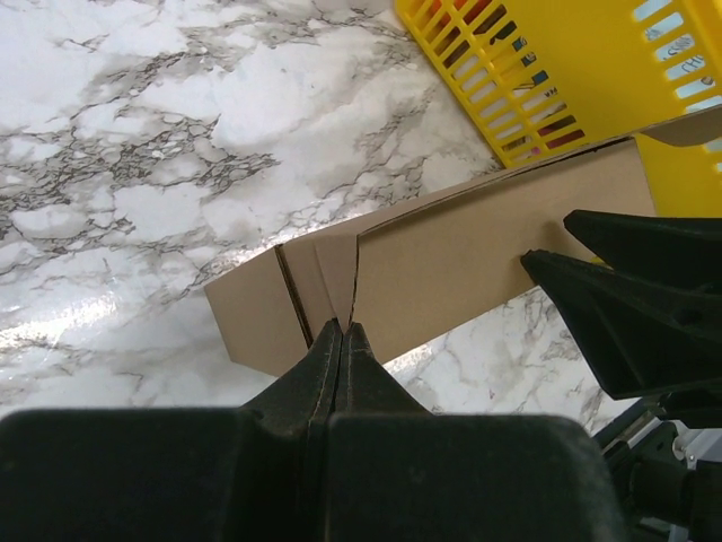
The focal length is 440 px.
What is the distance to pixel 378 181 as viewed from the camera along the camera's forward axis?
40.8 centimetres

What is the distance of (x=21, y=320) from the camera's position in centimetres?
27.4

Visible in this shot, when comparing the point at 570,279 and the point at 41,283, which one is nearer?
the point at 570,279

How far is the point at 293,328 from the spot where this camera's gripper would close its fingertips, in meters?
0.058

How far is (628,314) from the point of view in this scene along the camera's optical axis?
0.628 feet

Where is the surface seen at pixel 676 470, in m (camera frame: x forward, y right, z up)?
(0.489, 0.350, -0.217)

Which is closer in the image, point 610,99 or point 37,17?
point 37,17

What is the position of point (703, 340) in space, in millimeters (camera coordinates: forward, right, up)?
(160, 124, -23)

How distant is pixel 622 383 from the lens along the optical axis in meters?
0.207

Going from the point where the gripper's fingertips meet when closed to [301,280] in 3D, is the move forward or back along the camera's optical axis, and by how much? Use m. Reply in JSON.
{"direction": "forward", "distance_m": 0.035}

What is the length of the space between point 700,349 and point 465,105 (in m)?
0.348

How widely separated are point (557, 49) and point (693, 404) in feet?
0.916

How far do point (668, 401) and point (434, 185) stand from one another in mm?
289

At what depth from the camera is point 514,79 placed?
0.388 m

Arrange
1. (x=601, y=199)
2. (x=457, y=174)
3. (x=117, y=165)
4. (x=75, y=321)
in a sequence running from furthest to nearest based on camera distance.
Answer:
(x=457, y=174), (x=117, y=165), (x=75, y=321), (x=601, y=199)

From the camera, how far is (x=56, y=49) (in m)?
0.298

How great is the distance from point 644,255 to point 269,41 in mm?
329

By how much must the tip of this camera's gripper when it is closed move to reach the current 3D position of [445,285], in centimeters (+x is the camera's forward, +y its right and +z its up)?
(5.4, 4.4, 1.5)

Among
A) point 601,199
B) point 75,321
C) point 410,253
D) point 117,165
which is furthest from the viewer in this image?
point 117,165

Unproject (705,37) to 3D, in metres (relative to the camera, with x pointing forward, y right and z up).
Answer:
(0.267, 0.208, 0.145)

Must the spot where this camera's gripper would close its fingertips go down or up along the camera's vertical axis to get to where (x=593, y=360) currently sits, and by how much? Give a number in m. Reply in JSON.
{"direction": "down", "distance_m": 0.023}

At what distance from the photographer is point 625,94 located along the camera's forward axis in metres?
0.331

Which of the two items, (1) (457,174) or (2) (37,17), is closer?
(2) (37,17)

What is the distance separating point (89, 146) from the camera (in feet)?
0.988

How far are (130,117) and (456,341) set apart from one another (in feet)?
1.095

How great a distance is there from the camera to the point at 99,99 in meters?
0.307

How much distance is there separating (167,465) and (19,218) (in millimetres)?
326
